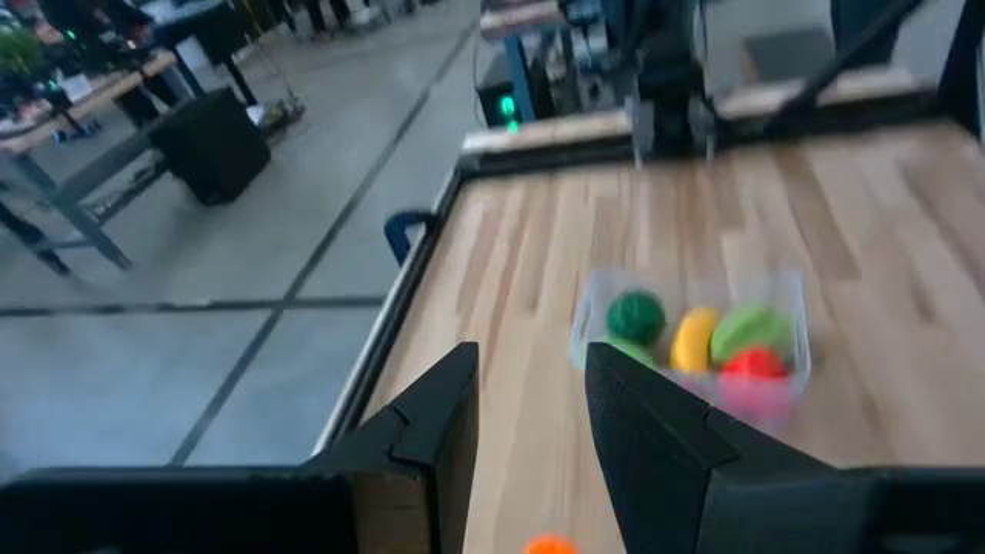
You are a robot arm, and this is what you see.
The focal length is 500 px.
The yellow toy lemon seen at column 693, row 339: how far in front of the fingers, along the direction the hand points?
Answer: Looks like 34 centimeters.
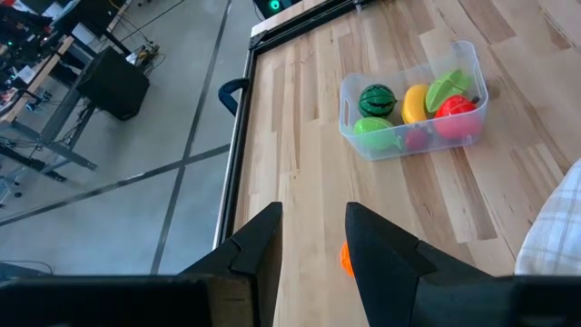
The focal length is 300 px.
The watermelon seen at column 378, row 101: how far in front of the fingers, along the direction the hand points?
Answer: Looks like 40 centimeters.
